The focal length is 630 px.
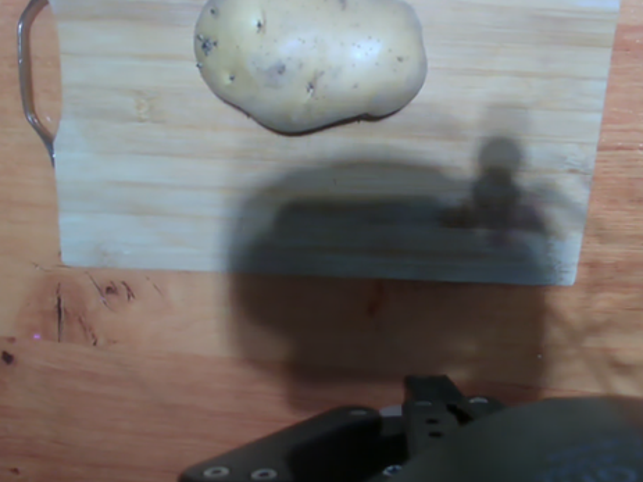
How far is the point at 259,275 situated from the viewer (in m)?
0.414

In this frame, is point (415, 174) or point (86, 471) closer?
point (415, 174)

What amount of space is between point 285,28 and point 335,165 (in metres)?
0.101

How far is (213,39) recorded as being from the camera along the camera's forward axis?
0.322 m

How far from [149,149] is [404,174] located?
0.519 ft

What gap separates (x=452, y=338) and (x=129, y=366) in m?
0.222

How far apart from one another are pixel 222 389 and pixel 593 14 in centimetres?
33.4

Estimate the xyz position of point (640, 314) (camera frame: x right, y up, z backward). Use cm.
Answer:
(21.5, -4.9, -42.4)

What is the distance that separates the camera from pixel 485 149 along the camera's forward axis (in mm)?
388

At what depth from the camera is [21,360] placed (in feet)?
1.415

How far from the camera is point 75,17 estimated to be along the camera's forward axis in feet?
1.195

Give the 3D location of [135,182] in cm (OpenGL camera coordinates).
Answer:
(-11.6, 3.6, -39.1)

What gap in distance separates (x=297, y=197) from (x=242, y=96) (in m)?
0.086

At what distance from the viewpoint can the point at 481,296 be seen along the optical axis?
0.420 metres

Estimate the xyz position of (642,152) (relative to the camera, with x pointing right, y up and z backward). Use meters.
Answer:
(0.202, 0.056, -0.397)

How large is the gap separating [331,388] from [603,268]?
199 mm

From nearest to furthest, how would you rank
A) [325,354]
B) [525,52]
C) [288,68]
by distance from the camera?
[288,68]
[525,52]
[325,354]

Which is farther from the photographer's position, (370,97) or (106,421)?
(106,421)

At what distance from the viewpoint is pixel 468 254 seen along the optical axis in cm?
40.6

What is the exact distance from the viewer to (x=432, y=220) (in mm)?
400

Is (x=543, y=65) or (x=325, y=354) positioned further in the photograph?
(x=325, y=354)

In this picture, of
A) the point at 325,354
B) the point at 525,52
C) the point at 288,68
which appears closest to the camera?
the point at 288,68

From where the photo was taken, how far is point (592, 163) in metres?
0.392
